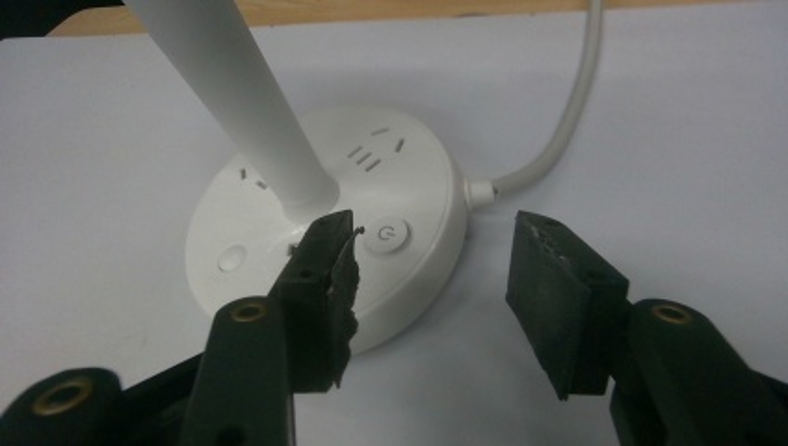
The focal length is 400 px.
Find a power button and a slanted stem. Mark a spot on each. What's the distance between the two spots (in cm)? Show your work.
Power button: pixel (387, 235), depth ~ 14.2 cm
Slanted stem: pixel (233, 91), depth ~ 11.2 cm
Gap in the image plane ~ 5.9 cm
Depth gap = 14.2 - 11.2 = 3.0 cm
Distance = sqrt(gap in the image plane**2 + depth gap**2) = sqrt(5.9**2 + 3.0**2) = 6.6 cm
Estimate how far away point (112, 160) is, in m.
0.271
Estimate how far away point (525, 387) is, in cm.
13.2
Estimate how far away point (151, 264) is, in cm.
20.7
